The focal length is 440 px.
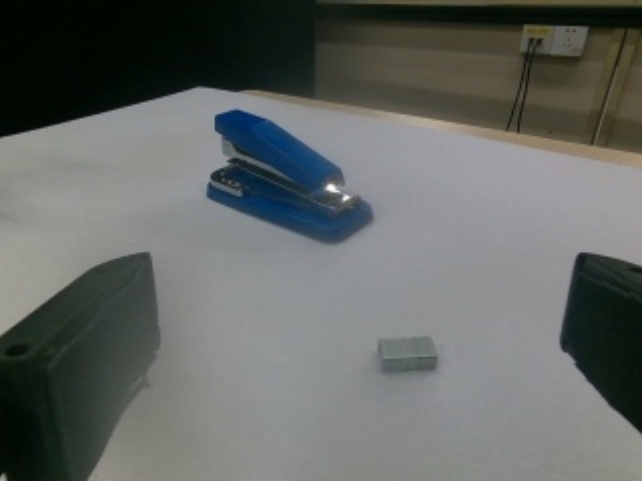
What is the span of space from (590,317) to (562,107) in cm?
149.8

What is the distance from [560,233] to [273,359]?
0.205 metres

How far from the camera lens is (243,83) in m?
1.191

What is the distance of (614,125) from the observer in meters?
1.301

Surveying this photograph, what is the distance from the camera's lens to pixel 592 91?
4.205ft

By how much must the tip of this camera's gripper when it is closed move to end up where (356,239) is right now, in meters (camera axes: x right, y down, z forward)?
(0.015, -0.007, 0.172)

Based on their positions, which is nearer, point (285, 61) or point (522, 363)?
point (522, 363)

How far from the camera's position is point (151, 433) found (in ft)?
0.545

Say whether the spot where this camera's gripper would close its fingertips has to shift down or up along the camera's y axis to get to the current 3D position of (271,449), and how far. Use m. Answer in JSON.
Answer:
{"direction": "down", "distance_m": 0.071}

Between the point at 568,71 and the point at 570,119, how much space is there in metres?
0.144

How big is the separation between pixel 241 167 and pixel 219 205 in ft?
0.110

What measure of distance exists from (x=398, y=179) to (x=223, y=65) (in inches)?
35.54

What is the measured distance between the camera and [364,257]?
0.872 ft

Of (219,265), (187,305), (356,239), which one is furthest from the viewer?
(356,239)

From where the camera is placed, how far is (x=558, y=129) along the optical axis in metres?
1.371

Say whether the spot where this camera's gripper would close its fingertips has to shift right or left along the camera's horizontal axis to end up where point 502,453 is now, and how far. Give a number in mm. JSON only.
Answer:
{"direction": "right", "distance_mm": 57}

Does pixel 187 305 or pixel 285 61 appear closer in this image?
pixel 187 305

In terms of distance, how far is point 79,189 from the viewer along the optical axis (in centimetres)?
36.7

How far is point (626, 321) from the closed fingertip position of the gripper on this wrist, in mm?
59

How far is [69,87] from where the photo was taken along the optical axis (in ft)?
2.712

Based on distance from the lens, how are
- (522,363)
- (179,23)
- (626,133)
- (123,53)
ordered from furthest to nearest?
(626,133) > (179,23) > (123,53) > (522,363)

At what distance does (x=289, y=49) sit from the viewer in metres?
1.310

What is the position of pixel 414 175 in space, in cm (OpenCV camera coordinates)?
(7.9, -5.5, 36.9)

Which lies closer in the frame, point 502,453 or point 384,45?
point 502,453

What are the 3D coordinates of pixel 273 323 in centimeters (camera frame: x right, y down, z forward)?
(-2.4, 4.2, 21.8)

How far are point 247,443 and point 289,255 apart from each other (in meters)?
0.127

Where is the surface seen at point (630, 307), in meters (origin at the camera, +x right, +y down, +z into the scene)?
(0.050, 0.011, 0.070)
